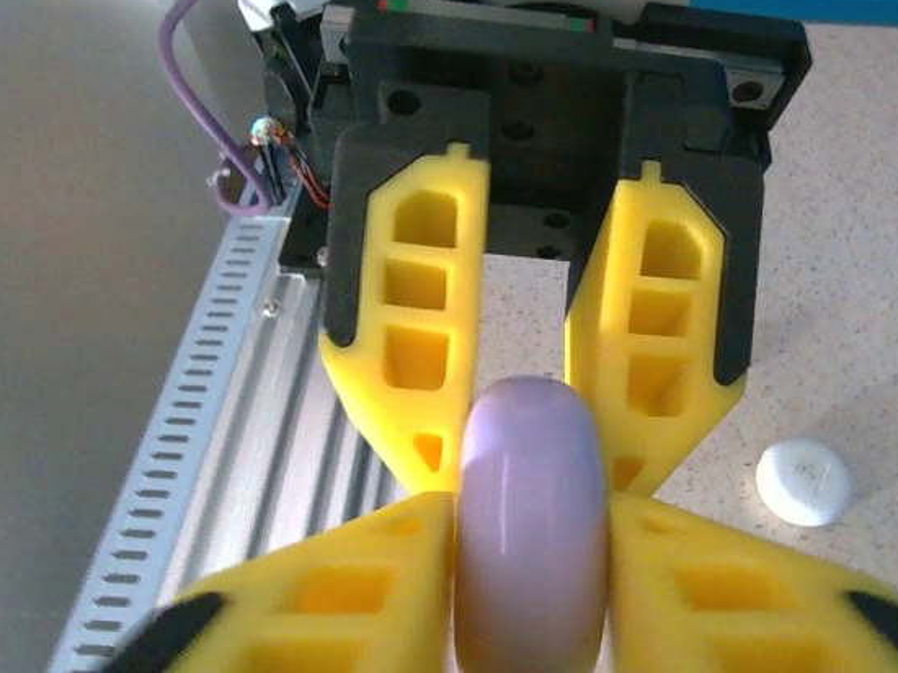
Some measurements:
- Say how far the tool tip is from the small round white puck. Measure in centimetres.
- 30.4 centimeters
